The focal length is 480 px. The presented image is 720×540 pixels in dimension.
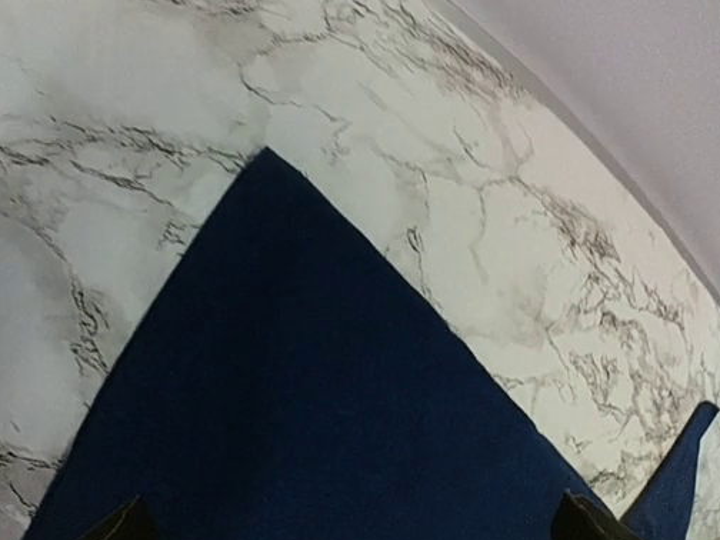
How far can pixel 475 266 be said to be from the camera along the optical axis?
0.882 ft

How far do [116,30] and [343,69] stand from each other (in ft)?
0.384

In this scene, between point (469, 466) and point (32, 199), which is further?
point (469, 466)

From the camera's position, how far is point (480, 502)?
0.256m

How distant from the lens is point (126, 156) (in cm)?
18.5

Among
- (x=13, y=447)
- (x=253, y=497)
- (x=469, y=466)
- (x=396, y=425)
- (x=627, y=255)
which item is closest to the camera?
(x=13, y=447)

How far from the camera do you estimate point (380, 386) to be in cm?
23.1

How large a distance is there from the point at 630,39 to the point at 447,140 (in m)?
0.152

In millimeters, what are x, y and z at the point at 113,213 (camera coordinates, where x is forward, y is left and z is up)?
(181, 102, 24)

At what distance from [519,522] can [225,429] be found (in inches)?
7.95

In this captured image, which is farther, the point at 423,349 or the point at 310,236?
the point at 423,349

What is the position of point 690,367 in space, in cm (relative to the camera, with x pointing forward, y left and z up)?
(40.7, -33.9, -9.7)

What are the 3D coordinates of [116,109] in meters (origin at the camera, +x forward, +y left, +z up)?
(0.183, 0.105, 0.070)

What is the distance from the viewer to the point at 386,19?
0.257 metres

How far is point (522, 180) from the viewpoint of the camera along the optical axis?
0.970 feet

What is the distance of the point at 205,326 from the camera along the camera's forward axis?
19.5cm

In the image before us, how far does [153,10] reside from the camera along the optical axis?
0.193m

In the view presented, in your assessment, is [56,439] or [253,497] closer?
[56,439]

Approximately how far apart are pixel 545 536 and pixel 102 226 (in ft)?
1.072

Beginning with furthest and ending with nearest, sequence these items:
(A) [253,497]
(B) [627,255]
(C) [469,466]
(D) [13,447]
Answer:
(B) [627,255], (C) [469,466], (A) [253,497], (D) [13,447]

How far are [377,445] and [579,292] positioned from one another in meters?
0.184

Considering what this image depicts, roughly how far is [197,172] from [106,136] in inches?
1.73

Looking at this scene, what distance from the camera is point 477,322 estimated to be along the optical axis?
10.46 inches
